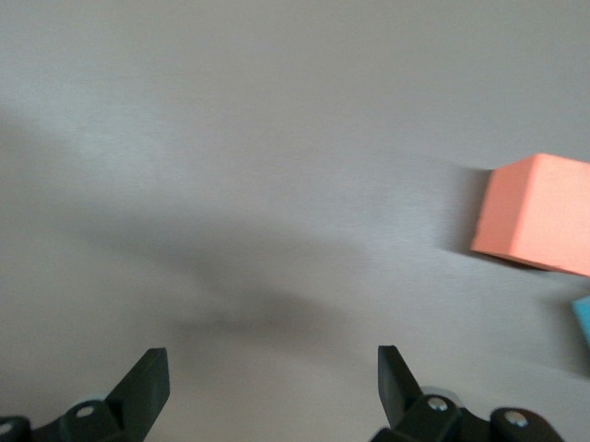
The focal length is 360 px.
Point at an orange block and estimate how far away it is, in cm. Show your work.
Position in the image: (533, 223)
Endpoints: (529, 264), (553, 156)
Apparent size = √((553 − 529)² + (264 − 156)²) = 111 px
Actual size ≈ 6.4 cm
Distance = focal length × actual size / apparent size = 360 × 6.4 / 111 = 20.8 cm
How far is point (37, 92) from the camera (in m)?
0.30
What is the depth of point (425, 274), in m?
0.26
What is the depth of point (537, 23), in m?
0.26
